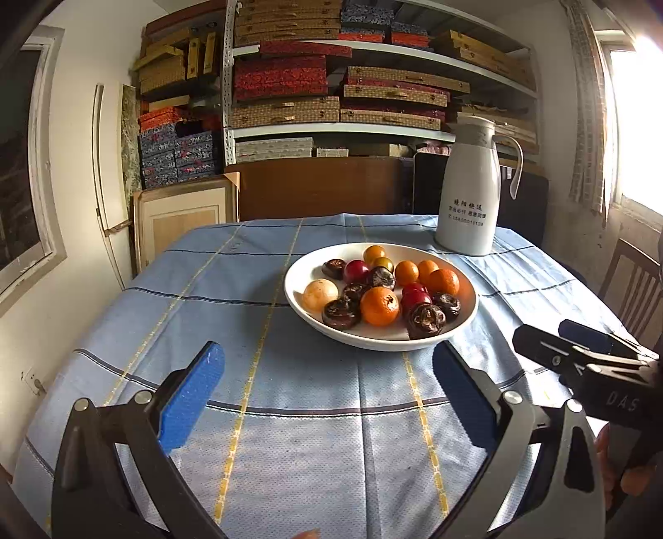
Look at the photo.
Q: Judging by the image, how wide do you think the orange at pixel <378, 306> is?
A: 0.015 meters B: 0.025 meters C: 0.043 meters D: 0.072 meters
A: C
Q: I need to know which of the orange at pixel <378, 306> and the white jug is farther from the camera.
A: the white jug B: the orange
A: A
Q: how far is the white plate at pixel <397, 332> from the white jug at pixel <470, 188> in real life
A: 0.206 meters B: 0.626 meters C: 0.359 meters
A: C
